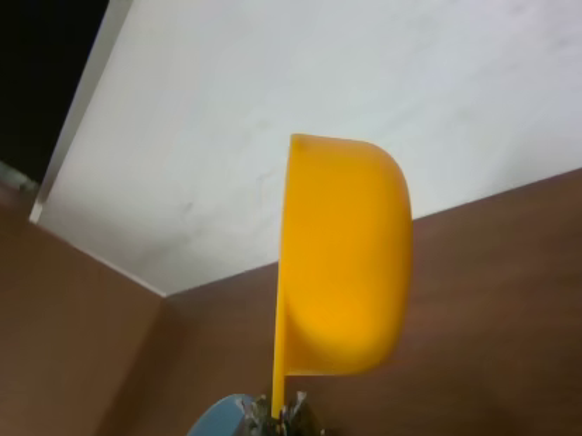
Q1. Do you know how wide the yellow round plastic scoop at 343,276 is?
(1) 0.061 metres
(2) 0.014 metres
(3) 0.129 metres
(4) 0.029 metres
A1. 4

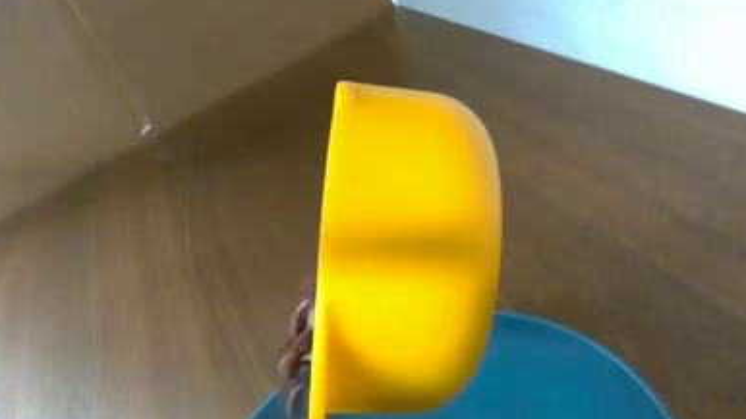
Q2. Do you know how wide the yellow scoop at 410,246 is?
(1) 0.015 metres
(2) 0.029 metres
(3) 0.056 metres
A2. 2

